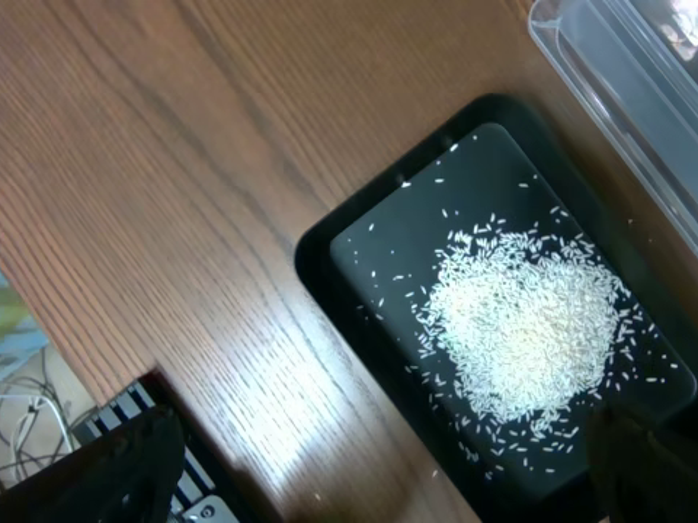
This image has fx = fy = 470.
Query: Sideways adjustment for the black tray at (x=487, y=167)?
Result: Best guess: 7.8 cm right.
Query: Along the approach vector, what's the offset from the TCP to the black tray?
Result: 26.7 cm ahead.
